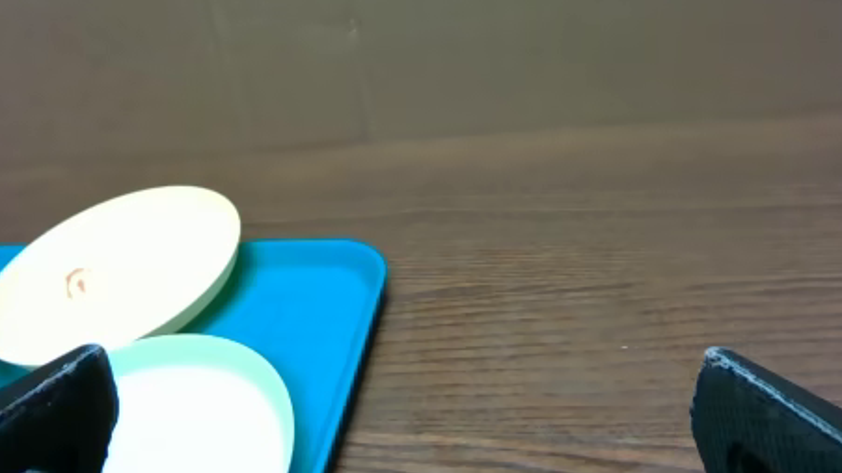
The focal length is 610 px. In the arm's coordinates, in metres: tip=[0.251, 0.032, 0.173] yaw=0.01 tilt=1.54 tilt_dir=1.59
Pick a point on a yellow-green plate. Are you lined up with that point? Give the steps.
Yellow-green plate: pixel (116, 263)
Spot straight below the gripper: below the image
Gap right in the image ≈ -0.255 m
Gap up in the image ≈ 0.316 m
Image right, in the arm's axes = (cos(yaw), sin(yaw)) = (cos(0.01), sin(0.01)) = (1.000, 0.010)
Image up, in the arm's axes = (-sin(yaw), cos(yaw)) = (-0.010, 1.000)
Move = gap right × image right + gap up × image up = -0.255 × (1.000, 0.010) + 0.316 × (-0.010, 1.000) = (-0.258, 0.313) m
Goal = tip + move = (0.251, 0.032) + (-0.258, 0.313) = (-0.007, 0.345) m
Length of the move = √((-0.258)² + 0.313²) = 0.406 m
Lined up (within 0.02 m)? 0.406 ≥ 0.02, so no
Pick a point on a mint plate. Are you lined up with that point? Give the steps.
Mint plate: pixel (192, 403)
Spot straight below the gripper: below the image
Gap right in the image ≈ -0.146 m
Gap up in the image ≈ 0.171 m
Image right, in the arm's axes = (cos(yaw), sin(yaw)) = (cos(0.01), sin(0.01)) = (1.000, 0.010)
Image up, in the arm's axes = (-sin(yaw), cos(yaw)) = (-0.010, 1.000)
Move = gap right × image right + gap up × image up = -0.146 × (1.000, 0.010) + 0.171 × (-0.010, 1.000) = (-0.148, 0.170) m
Goal = tip + move = (0.251, 0.032) + (-0.148, 0.170) = (0.103, 0.202) m
Length of the move = √((-0.148)² + 0.170²) = 0.225 m
Lined up (within 0.02 m)? 0.225 ≥ 0.02, so no
